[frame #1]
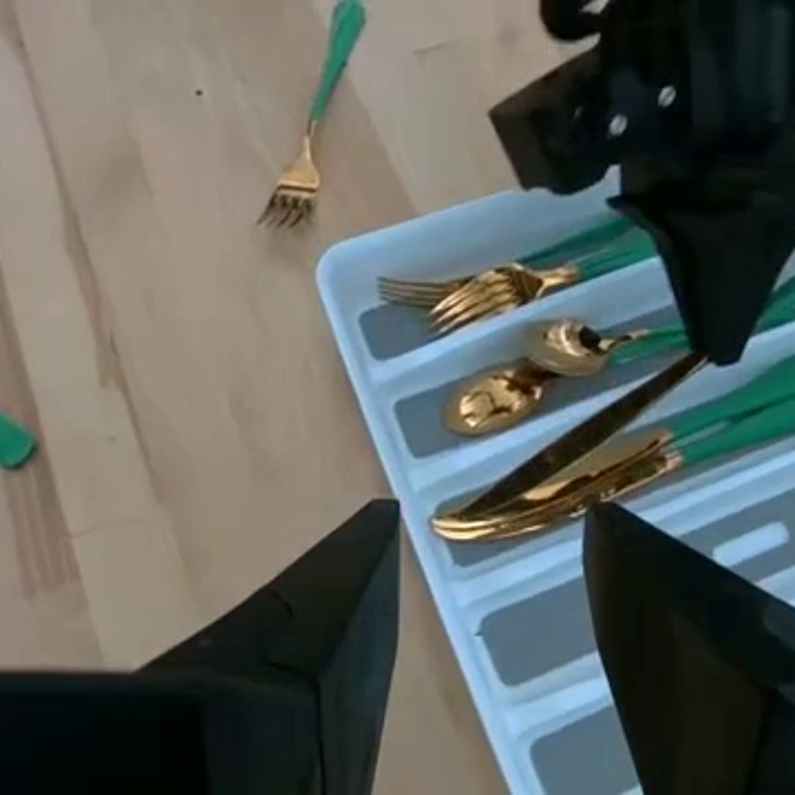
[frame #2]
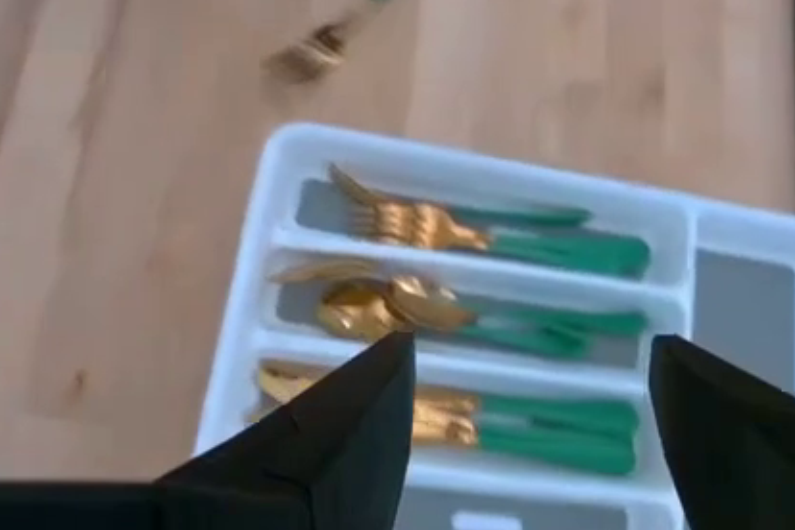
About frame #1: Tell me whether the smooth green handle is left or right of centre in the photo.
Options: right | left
left
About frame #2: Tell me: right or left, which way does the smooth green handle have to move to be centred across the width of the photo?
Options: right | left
left
